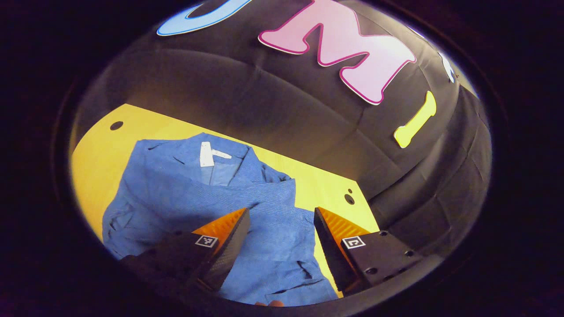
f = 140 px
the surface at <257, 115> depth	12.7 inches.
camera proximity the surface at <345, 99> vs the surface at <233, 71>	The surface at <233, 71>.
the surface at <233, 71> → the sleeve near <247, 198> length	12.1 inches.
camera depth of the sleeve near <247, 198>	11.0 inches.
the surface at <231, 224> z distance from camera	4.1 inches.
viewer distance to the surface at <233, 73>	8.9 inches.
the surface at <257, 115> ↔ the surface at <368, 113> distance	11.3 inches.
